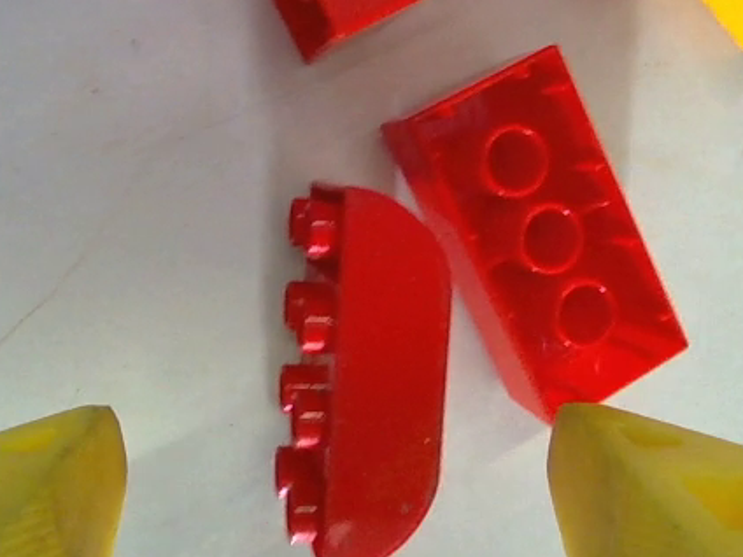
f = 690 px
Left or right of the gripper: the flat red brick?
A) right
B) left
A
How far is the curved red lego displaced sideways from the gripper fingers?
0.5 centimetres right
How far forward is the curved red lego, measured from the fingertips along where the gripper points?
1.6 centimetres
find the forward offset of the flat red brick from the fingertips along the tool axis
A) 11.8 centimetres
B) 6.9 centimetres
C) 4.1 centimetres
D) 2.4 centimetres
C
